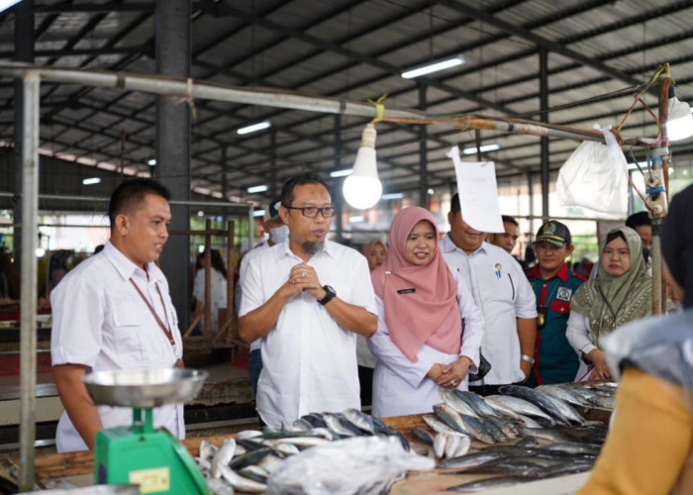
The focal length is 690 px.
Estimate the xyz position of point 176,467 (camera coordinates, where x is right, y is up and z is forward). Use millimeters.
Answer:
(-429, -557, 1755)

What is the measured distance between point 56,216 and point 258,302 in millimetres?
27671

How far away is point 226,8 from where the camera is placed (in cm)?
1438

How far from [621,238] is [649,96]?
42.6 ft

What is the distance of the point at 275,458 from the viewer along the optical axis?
2.11 m

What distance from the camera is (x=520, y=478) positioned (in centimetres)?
206

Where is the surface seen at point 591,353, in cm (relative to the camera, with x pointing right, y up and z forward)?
(134, -58, 381)

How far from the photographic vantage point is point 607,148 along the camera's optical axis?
3.26 metres

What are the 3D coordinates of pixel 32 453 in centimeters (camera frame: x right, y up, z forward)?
(-87, -57, 193)

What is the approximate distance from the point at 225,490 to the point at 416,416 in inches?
41.0

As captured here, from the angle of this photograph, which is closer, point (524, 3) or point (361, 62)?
point (524, 3)

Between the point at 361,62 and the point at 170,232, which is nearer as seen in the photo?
the point at 170,232

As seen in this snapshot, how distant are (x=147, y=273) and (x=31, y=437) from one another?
906 mm

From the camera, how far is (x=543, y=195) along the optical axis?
16.5 m

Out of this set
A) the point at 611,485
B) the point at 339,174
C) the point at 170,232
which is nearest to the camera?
the point at 611,485

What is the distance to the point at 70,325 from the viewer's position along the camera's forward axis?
2371 millimetres

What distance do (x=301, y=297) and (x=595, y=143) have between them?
1579mm

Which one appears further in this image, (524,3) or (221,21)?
(221,21)

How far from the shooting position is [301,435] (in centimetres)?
226

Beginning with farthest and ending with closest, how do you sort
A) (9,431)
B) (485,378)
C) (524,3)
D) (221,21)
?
(221,21), (524,3), (9,431), (485,378)

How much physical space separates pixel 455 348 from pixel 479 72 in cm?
1357

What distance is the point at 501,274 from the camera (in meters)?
4.11

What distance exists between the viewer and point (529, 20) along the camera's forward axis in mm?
13477
